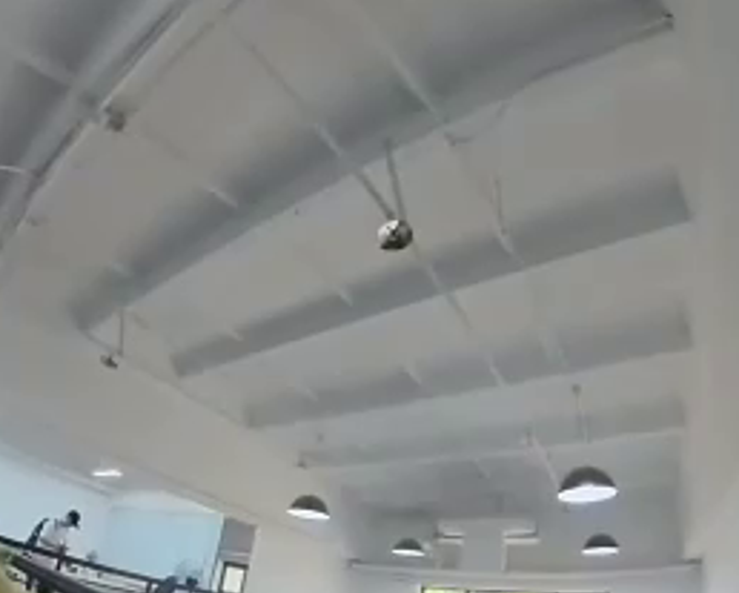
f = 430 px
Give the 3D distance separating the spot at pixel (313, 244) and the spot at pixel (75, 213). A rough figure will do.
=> Approximately 2.0 meters.
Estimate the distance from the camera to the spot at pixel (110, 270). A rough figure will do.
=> Approximately 3.6 meters.
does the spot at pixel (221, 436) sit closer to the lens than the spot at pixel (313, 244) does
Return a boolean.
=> False
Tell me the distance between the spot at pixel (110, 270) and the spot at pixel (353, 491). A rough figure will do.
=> Approximately 4.6 meters.
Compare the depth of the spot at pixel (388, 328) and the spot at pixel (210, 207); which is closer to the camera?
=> The spot at pixel (210, 207).
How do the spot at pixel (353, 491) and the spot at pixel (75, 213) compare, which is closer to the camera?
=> The spot at pixel (75, 213).
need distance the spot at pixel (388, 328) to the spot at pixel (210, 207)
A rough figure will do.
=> Approximately 2.0 meters.
